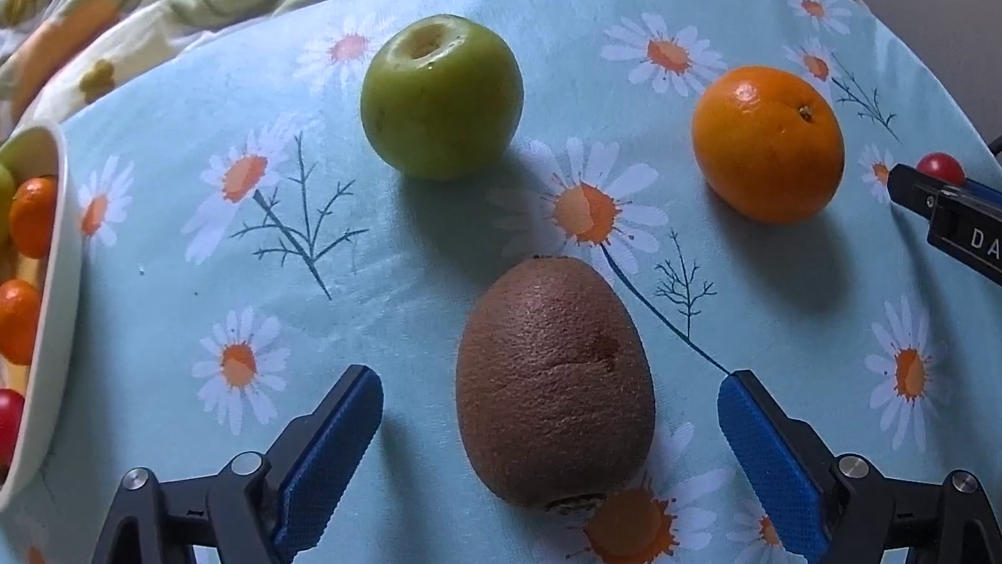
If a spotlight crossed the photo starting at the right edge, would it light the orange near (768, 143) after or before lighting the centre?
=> before
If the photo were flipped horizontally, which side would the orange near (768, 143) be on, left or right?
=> left
